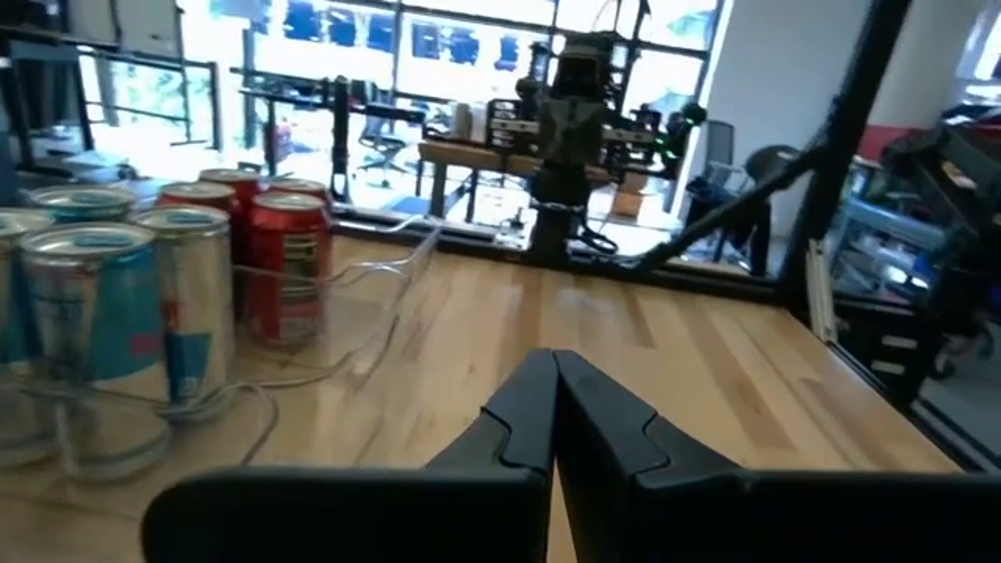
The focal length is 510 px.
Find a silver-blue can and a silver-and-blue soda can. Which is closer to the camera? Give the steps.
Silver-blue can: at (88, 258), depth ≈ 25.3 cm
Silver-and-blue soda can: at (78, 202), depth ≈ 29.6 cm
Compare the depths: 25.3 < 29.6
Closer to the camera: silver-blue can
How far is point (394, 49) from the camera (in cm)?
342.2
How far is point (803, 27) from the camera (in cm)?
331.8
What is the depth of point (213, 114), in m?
3.680
